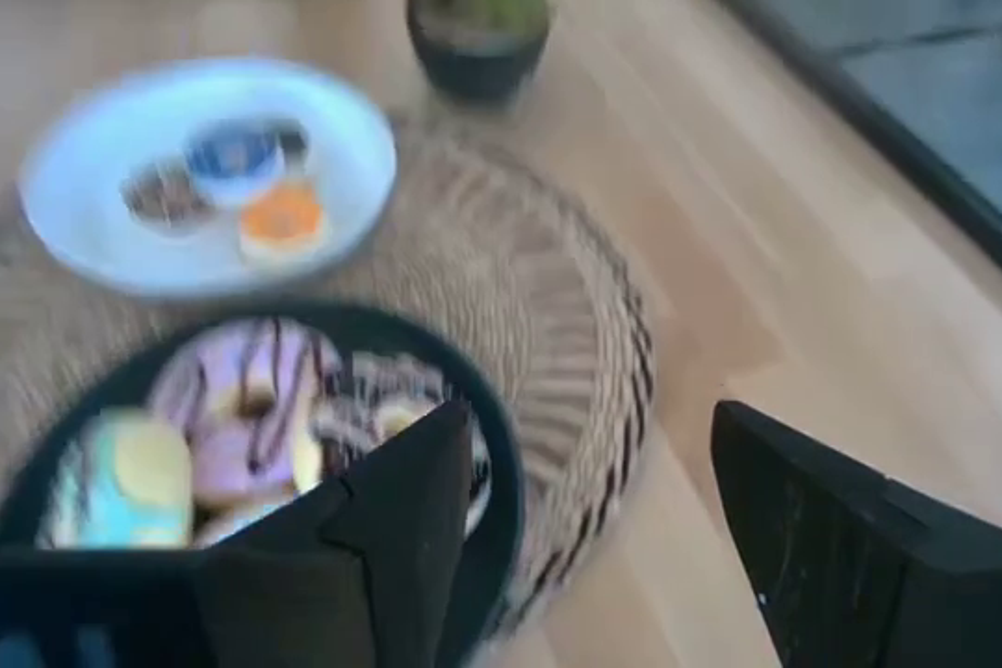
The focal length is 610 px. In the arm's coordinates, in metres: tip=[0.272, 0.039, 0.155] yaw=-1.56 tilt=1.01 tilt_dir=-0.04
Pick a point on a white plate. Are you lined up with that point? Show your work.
White plate: pixel (80, 138)
Going straight down, the gripper lands at: (539, 631)
Offset right in the picture ~ -0.278 m
Offset up in the picture ~ 0.251 m
Picture right, in the arm's axes = (cos(yaw), sin(yaw)) = (cos(-1.56), sin(-1.56)) = (0.011, -1.000)
Picture up, in the arm's axes = (-sin(yaw), cos(yaw)) = (1.000, 0.011)
Move = offset right * picture right + offset up * picture up = -0.278 * (0.011, -1.000) + 0.251 * (1.000, 0.011) = (0.248, 0.281) m
New position = tip + move = (0.272, 0.039) + (0.248, 0.281) = (0.520, 0.320) m
Length of the move = sqrt(0.248**2 + 0.281**2) = 0.375 m
Lined up (within 0.02 m)? 0.375 >= 0.02, so no
